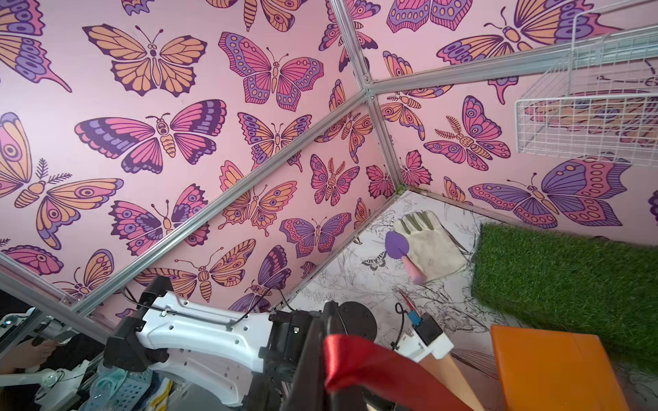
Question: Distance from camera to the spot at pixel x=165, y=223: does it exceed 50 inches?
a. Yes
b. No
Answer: b

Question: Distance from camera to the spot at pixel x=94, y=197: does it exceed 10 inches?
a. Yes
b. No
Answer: a

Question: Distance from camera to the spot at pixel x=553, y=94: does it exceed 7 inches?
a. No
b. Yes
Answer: b

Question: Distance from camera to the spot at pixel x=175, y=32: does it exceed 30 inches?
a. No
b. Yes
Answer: a

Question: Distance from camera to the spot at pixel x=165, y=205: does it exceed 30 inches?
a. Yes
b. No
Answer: b

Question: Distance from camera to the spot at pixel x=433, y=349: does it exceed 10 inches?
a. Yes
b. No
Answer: a

